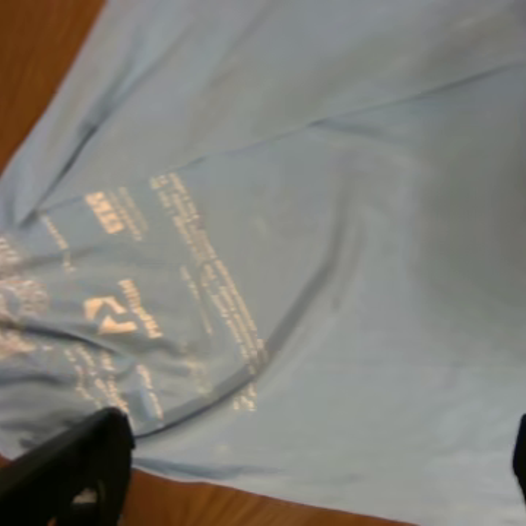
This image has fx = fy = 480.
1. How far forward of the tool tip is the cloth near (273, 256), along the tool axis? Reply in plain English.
22.1 centimetres ahead.
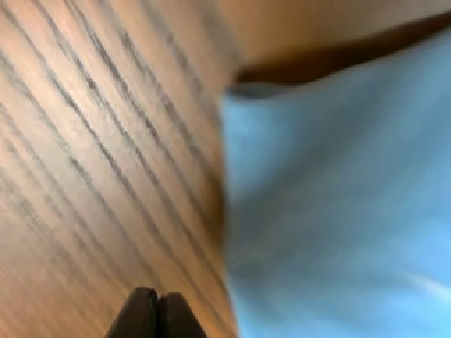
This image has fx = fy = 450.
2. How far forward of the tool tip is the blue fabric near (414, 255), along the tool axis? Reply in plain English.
0.5 centimetres ahead.
